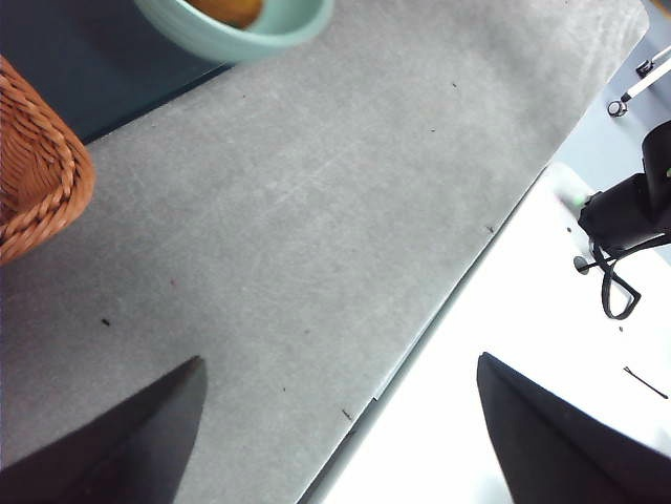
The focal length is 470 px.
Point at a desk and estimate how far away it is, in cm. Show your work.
Pixel: (316, 210)
Endpoints: (159, 109), (434, 312)
Apparent size = sqrt((434 - 159)^2 + (312 - 109)^2) = 342 px
Physical size ≈ 25.2 cm
Depth = focal length * physical size / apparent size = 470 * 25.2 / 342 = 34.6 cm
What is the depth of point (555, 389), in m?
0.40
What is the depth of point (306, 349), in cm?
31.8
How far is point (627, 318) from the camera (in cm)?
46.8
